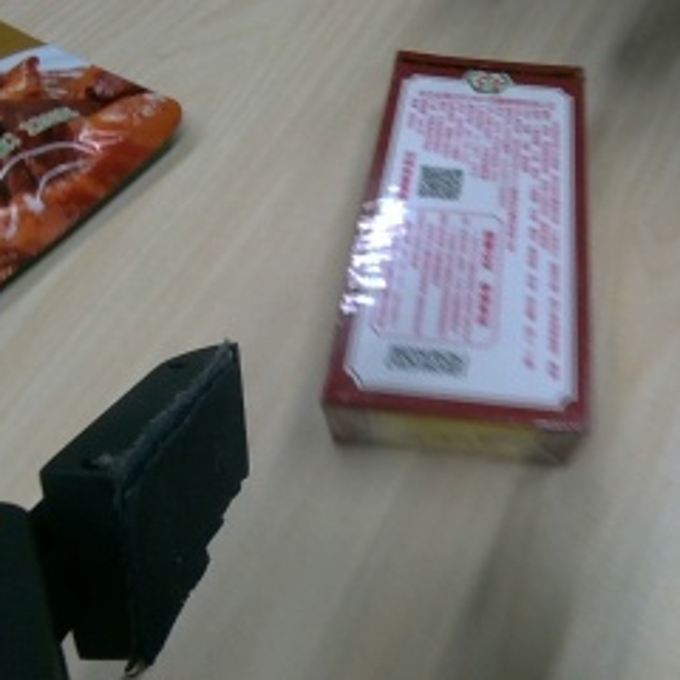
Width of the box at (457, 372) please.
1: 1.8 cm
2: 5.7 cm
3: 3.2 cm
2
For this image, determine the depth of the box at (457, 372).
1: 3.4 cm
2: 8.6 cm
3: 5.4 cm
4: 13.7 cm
4
